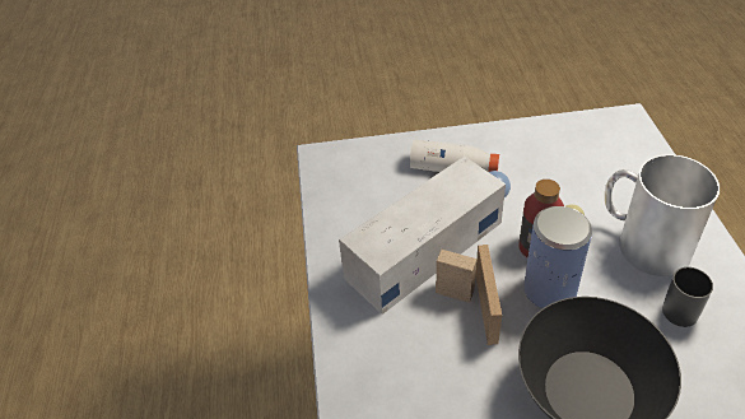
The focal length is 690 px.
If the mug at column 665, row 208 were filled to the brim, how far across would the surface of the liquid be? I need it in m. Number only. 0.090
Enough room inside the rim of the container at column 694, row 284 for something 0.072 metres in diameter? no
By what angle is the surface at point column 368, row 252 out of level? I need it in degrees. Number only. 0
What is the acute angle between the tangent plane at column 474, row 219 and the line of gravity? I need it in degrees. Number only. 0
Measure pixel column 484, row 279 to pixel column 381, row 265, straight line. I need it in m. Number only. 0.121
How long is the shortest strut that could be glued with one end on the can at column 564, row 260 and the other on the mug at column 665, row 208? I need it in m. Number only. 0.084
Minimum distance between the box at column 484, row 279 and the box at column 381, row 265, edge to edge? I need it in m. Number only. 0.036
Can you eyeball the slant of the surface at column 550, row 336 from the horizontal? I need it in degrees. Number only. 57
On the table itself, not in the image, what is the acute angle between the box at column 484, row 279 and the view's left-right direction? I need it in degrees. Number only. 88
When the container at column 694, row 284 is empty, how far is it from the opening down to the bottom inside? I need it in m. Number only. 0.055
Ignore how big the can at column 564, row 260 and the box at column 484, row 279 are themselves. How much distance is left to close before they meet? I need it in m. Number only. 0.044
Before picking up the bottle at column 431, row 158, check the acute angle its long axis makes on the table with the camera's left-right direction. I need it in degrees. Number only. 14
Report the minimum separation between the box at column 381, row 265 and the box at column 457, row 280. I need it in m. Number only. 0.013
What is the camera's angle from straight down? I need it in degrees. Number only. 43
